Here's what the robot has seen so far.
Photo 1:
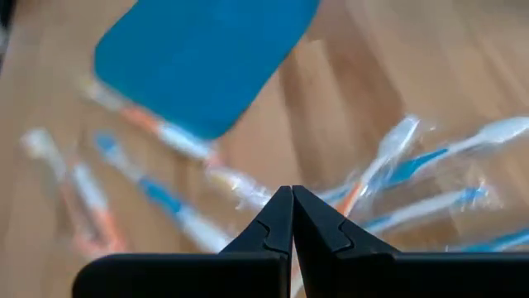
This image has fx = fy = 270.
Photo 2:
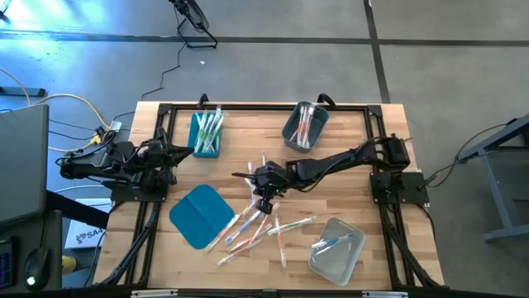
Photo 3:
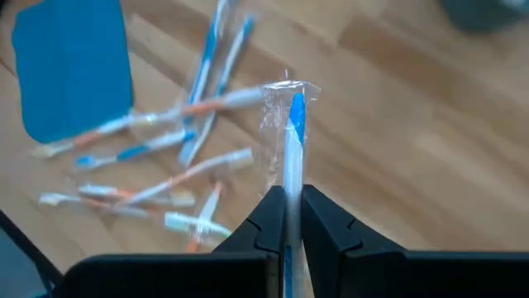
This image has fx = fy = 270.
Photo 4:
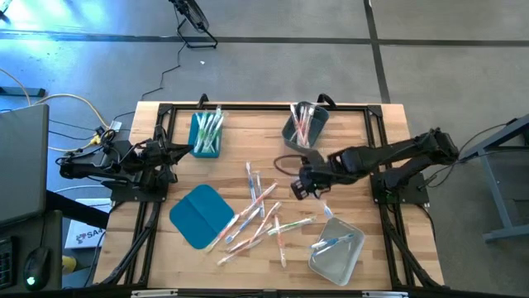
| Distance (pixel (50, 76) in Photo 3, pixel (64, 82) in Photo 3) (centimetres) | 2.7 |
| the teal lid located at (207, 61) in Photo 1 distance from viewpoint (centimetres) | 24.8 |
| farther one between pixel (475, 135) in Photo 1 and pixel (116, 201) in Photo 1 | pixel (116, 201) in Photo 1 |
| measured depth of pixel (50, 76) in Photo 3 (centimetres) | 37.7 |
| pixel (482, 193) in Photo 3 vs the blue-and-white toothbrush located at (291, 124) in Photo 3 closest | blue-and-white toothbrush located at (291, 124) in Photo 3 |
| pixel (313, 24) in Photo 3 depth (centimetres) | 28.5 |
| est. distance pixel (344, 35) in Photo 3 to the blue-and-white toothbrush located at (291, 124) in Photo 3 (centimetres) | 20.6 |
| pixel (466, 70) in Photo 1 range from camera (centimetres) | 19.8 |
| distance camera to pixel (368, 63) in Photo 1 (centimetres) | 21.6 |
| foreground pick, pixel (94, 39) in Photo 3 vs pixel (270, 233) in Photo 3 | pixel (270, 233) in Photo 3 |
